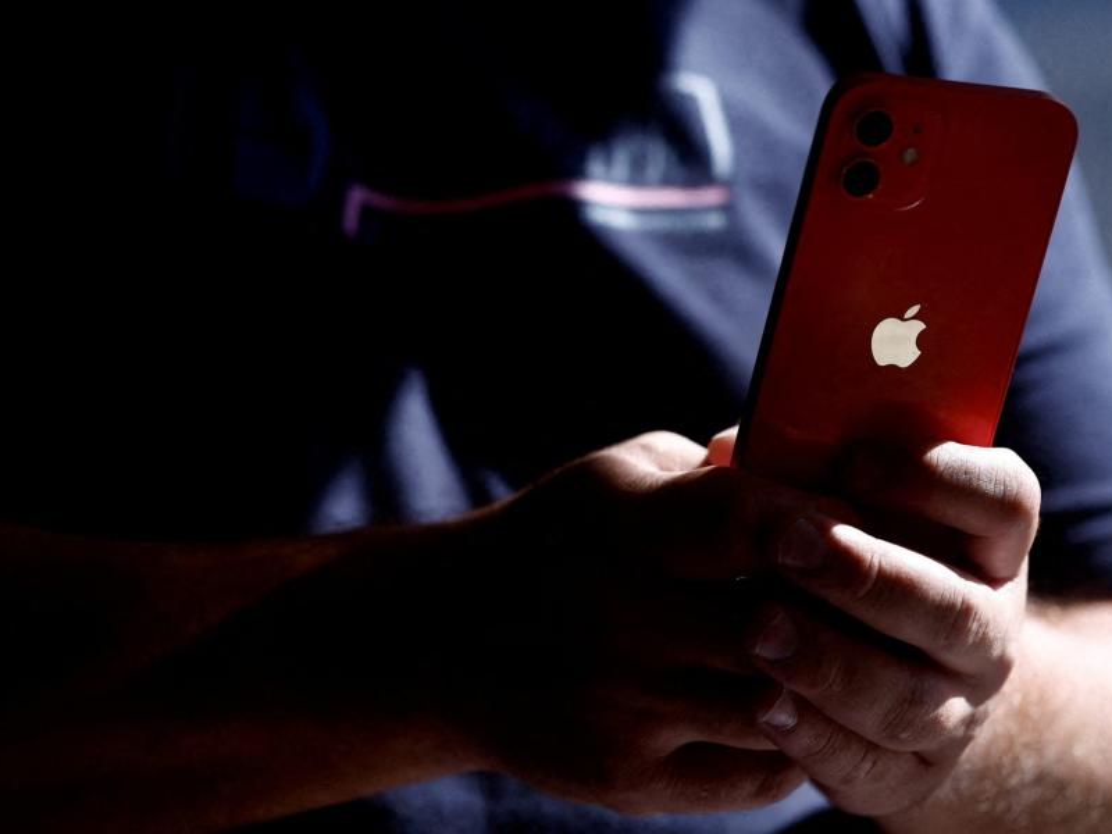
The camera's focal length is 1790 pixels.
Distance of the red smartphone from the lens? Answer in a sentence. Answer: The depth is 53.2 cm.
I'm about to grab the red smartphone. How wide is it? Answer in a sentence. Answer: My estimate is 7.5 cm.
